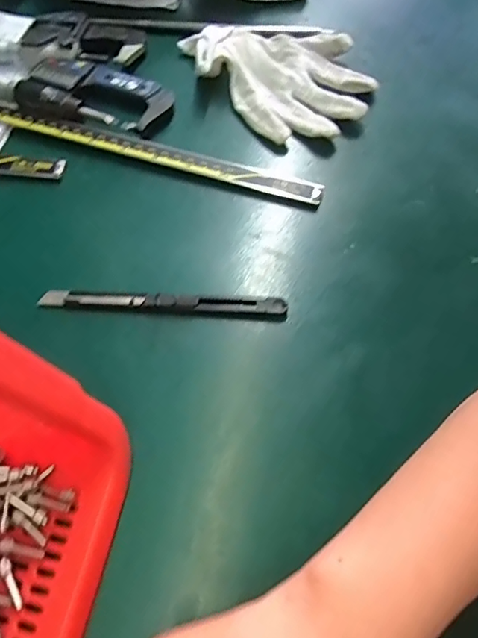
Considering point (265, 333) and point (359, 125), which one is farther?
point (359, 125)

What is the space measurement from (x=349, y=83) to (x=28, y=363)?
32.0cm

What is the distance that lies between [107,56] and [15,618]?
0.38 m

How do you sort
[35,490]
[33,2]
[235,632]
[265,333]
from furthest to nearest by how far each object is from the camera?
[33,2]
[265,333]
[35,490]
[235,632]

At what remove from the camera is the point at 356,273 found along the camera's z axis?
1.072 feet

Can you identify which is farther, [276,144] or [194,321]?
[276,144]

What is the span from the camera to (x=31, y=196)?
360mm

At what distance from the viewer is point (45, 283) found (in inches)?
13.26

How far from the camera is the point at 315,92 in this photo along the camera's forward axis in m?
0.38

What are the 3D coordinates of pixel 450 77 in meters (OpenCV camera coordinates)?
(0.175, -0.199, 0.422)

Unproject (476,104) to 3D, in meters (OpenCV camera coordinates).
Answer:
(0.183, -0.166, 0.395)

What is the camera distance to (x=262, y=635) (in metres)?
0.19

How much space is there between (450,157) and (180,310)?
229 millimetres

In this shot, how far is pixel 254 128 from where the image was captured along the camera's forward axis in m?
0.38

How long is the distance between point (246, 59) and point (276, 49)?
2.4 centimetres

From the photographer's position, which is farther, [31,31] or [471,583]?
[31,31]

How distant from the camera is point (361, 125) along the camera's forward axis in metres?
0.39

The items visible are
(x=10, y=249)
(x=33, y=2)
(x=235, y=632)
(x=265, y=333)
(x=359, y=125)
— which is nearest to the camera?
(x=235, y=632)

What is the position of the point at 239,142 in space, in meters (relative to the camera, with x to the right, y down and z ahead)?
(0.000, -0.136, 0.394)

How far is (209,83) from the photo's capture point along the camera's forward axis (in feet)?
1.33

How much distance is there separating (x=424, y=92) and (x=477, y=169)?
0.295 ft

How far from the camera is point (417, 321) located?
30.7 centimetres

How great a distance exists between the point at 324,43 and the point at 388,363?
10.42 inches
